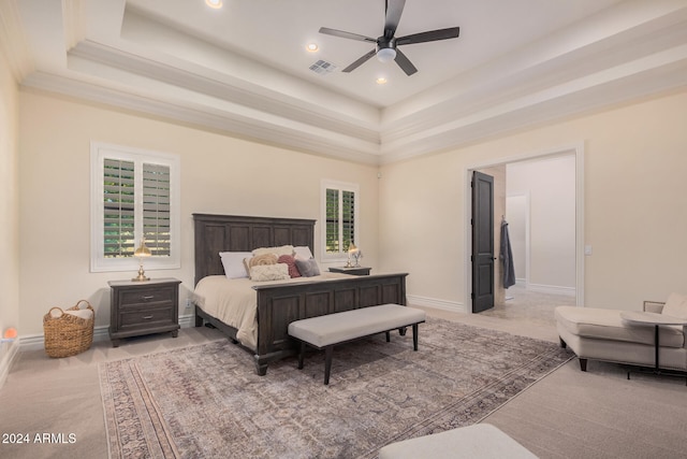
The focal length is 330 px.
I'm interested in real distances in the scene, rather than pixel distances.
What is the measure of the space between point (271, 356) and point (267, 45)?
368 cm

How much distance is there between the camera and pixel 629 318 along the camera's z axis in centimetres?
286

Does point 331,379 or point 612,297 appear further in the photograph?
point 612,297

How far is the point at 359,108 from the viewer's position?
5.95m

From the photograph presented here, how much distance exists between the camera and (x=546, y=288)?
784cm

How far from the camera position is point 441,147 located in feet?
19.7

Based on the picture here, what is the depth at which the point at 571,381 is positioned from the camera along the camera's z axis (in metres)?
2.90

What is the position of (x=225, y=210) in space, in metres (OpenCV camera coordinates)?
(-1.81, -0.30, 5.14)

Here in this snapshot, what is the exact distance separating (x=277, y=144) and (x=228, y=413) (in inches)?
174

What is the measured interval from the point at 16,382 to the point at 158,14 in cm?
380

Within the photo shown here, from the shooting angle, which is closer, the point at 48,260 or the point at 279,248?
the point at 48,260

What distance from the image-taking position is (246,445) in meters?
1.99

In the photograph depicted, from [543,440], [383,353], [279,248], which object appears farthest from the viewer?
[279,248]

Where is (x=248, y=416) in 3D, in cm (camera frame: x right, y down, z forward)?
(-66, 129, 231)

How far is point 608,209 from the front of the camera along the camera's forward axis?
4.19 metres

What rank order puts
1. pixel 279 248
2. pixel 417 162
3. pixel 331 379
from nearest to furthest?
1. pixel 331 379
2. pixel 279 248
3. pixel 417 162

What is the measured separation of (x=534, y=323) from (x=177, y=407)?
15.8 ft

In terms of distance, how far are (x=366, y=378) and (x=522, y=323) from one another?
325 cm

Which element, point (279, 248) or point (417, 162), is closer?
point (279, 248)

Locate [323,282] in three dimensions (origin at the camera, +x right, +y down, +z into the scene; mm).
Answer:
(-209, 554, 3523)

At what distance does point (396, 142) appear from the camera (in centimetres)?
661

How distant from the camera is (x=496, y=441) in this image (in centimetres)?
128

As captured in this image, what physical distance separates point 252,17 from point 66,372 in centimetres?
401
